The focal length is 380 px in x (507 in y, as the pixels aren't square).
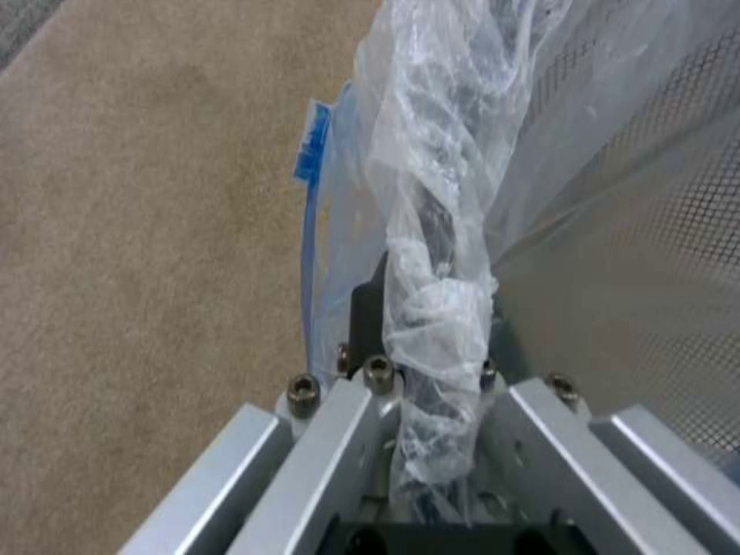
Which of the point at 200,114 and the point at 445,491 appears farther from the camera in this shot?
the point at 200,114

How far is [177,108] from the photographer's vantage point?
464 millimetres

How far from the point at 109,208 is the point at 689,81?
495mm

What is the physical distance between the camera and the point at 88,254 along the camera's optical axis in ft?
1.297

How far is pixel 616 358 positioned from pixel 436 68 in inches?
8.29

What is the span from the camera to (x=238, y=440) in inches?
3.03

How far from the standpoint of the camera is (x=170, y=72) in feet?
1.572

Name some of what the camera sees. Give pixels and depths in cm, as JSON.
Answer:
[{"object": "bunched bag", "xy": [435, 255], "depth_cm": 10.5}]

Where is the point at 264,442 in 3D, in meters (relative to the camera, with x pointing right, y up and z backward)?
(-0.021, -0.025, -0.078)

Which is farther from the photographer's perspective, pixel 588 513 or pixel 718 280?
pixel 718 280

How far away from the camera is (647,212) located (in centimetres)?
20.6

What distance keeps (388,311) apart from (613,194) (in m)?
0.173

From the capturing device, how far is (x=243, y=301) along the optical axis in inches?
15.93

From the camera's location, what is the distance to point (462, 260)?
0.341 feet

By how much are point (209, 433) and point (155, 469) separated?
0.051 metres

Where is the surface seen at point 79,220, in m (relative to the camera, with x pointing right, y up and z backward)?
(-0.312, 0.049, -0.405)

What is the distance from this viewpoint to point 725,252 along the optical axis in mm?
183

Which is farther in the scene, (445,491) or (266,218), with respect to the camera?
(266,218)
